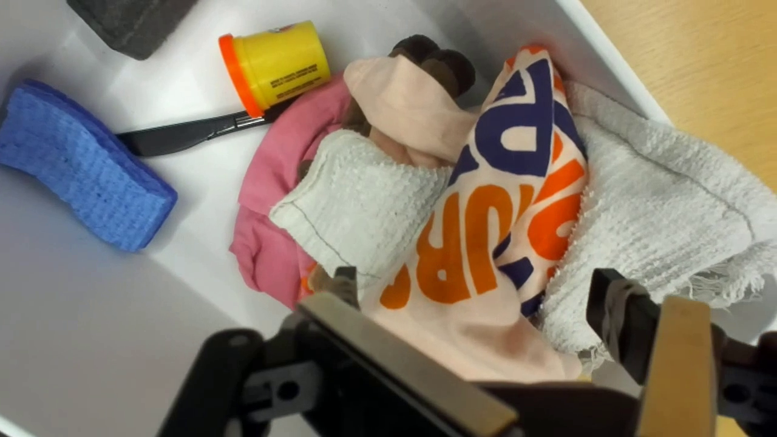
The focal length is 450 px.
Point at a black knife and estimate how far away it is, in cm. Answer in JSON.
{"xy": [176, 136], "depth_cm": 30.2}
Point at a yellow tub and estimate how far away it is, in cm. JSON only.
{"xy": [279, 67], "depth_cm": 25.8}
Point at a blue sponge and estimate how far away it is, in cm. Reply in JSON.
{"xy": [85, 163], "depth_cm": 28.9}
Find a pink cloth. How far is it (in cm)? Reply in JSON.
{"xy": [269, 243], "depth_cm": 31.5}
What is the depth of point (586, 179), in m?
0.18
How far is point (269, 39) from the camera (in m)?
0.26
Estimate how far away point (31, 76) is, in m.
0.29
